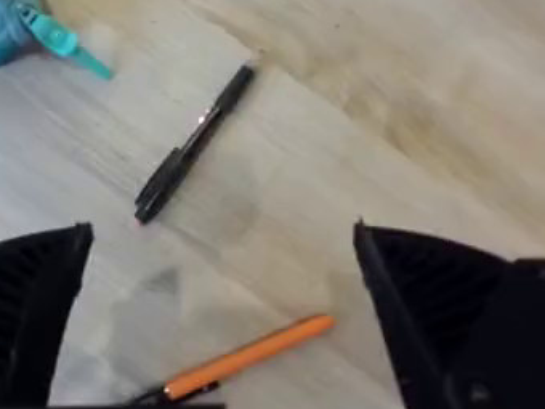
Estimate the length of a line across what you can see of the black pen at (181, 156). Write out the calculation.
True size ≈ 13.0 cm
Endpoints: (137, 218), (250, 63)
Size in pixels = √((250 - 137)² + (218 - 63)²) = 192 px
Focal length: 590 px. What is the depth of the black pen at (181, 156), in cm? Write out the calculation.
Distance from the camera = focal length × true size / size in pixels = 590 × 13.0 / 192 = 39.9 cm
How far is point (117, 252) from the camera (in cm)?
38.4
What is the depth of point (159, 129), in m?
0.399
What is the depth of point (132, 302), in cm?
38.0
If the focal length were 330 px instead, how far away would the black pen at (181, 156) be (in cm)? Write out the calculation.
Distance from the camera = focal length × true size / size in pixels = 330 × 13.0 / 192 = 22.3 cm
